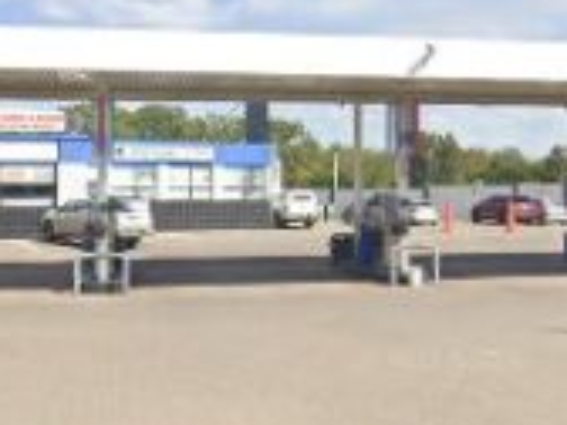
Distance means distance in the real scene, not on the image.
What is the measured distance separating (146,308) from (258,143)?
43.8m

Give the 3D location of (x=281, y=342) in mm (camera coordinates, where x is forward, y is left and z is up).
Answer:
(16489, 11, -1609)

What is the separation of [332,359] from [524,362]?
2132 millimetres

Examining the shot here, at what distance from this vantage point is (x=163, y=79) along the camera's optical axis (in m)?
24.9

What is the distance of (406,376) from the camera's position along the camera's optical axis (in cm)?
1339

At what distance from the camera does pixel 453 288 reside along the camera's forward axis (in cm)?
2449

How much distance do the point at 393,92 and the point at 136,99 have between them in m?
6.17

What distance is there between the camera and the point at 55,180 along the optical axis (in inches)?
2160

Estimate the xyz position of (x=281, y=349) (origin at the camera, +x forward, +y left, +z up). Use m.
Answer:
(15.80, 0.01, -1.62)

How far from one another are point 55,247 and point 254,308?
2010 centimetres

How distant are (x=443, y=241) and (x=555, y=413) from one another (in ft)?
107

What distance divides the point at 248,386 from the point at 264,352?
260 centimetres

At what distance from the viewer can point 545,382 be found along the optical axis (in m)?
12.8

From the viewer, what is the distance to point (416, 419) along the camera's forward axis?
35.6 feet

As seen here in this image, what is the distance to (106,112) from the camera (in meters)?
26.2

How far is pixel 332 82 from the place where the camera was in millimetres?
25417

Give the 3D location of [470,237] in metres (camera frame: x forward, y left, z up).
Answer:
(45.73, -6.52, -0.87)

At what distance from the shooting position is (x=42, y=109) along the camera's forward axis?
57335 millimetres

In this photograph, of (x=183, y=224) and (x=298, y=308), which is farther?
(x=183, y=224)
